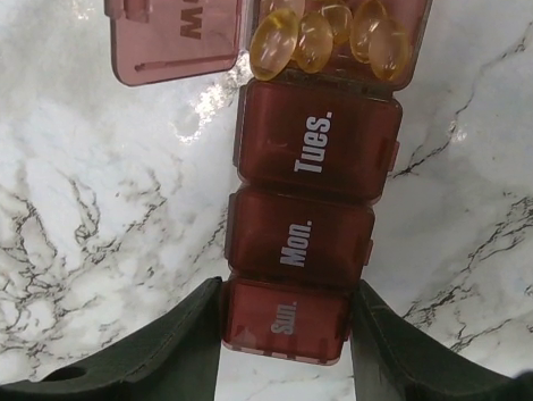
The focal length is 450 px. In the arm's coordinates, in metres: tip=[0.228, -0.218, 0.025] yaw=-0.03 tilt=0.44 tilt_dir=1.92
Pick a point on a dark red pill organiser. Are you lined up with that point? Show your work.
Dark red pill organiser: pixel (316, 145)
Spot straight below the gripper: (289, 289)
Offset right in the picture ≈ 0.011 m
Offset up in the picture ≈ 0.054 m
Picture right, in the arm's axes = (cos(yaw), sin(yaw)) = (cos(-0.03), sin(-0.03)) = (1.000, -0.030)
Picture up, in the arm's axes = (-sin(yaw), cos(yaw)) = (0.030, 1.000)
Move = offset right × picture right + offset up × picture up = 0.011 × (1.000, -0.030) + 0.054 × (0.030, 1.000) = (0.013, 0.054) m
Target = tip + move = (0.228, -0.218) + (0.013, 0.054) = (0.241, -0.164) m
Length of the move = √(0.013² + 0.054²) = 0.056 m
Lined up (within 0.02 m)? 0.056 ≥ 0.02, so no
